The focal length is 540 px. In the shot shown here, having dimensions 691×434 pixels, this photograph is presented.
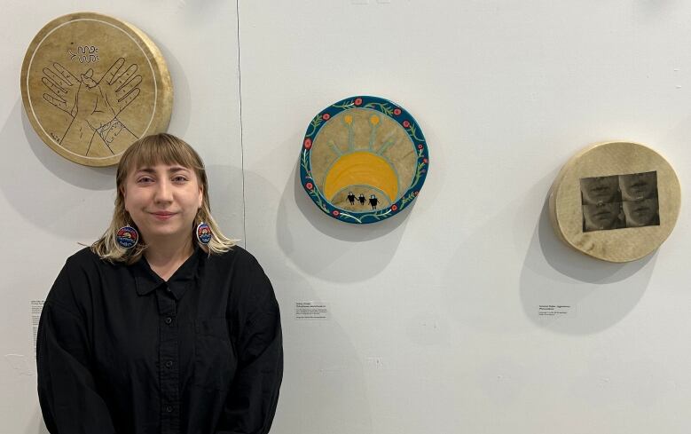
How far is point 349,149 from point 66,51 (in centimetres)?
78

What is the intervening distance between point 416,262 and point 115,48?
97 centimetres

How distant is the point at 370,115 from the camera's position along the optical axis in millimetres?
1401

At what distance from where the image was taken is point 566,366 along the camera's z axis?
4.88 ft

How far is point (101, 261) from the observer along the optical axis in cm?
128

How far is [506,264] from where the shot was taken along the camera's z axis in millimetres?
1472

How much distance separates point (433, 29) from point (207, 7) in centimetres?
60

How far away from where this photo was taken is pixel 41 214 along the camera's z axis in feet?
5.01

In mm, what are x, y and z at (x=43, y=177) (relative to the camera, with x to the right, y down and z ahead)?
(-849, -112, 1520)

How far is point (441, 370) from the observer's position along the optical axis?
1.50 meters

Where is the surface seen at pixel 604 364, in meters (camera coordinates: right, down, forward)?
(0.71, 0.41, 1.48)

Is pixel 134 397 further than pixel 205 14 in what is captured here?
No

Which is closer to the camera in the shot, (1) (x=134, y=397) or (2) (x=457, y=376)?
(1) (x=134, y=397)

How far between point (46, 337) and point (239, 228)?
0.53m

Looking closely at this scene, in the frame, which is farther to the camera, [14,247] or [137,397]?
[14,247]

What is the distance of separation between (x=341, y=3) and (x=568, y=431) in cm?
132

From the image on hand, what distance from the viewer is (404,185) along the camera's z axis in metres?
1.41

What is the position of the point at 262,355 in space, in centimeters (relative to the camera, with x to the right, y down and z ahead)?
(-20, 33, 129)

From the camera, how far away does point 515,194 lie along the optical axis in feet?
4.76

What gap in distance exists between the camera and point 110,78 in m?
1.41

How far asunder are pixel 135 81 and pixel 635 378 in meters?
1.57
